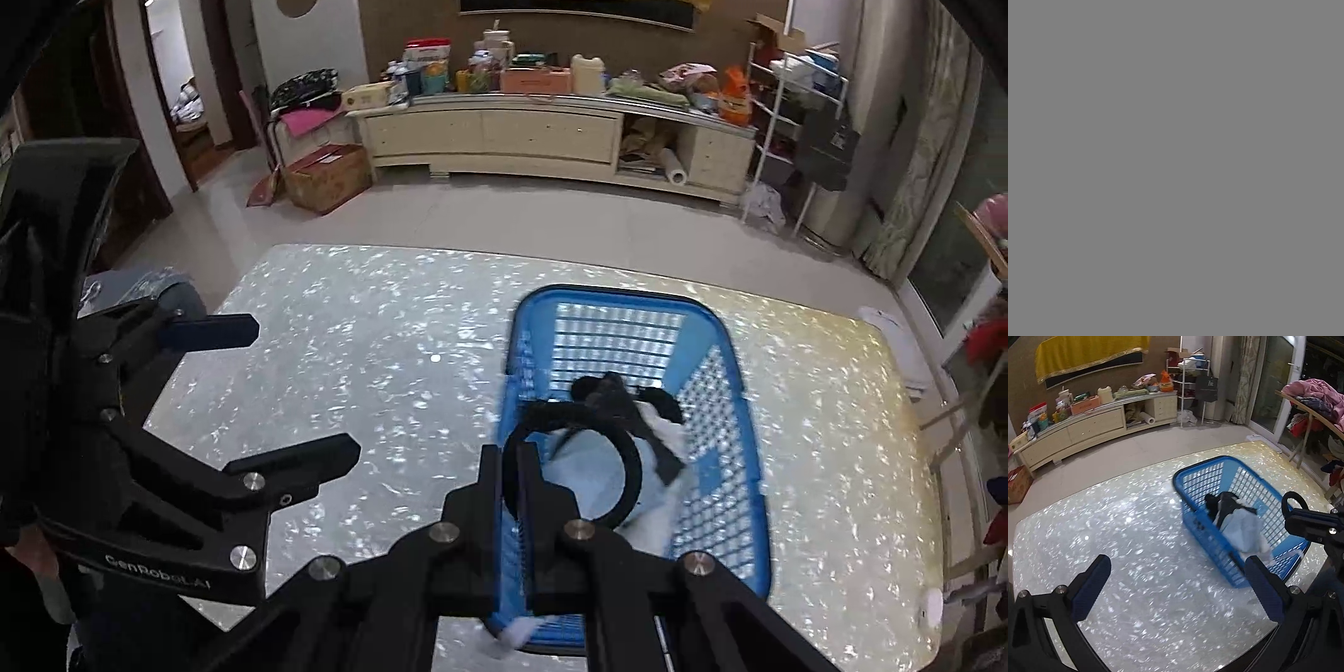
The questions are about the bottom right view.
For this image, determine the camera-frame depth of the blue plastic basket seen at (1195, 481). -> 33.8 cm
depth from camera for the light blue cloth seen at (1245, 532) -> 28.0 cm
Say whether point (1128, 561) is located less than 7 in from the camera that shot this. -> No
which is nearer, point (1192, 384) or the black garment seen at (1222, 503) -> The black garment seen at (1222, 503)
